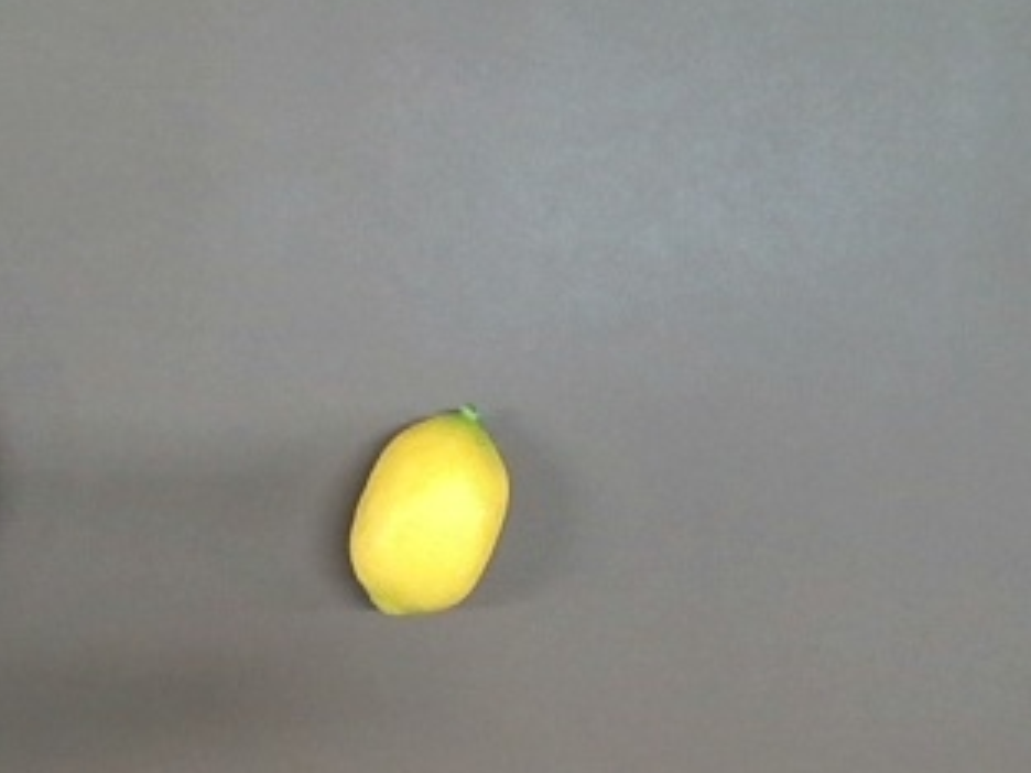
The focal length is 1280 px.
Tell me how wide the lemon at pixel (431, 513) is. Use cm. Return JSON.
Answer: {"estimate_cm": 5.7}
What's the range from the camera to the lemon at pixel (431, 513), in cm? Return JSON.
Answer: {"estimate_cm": 51.7}
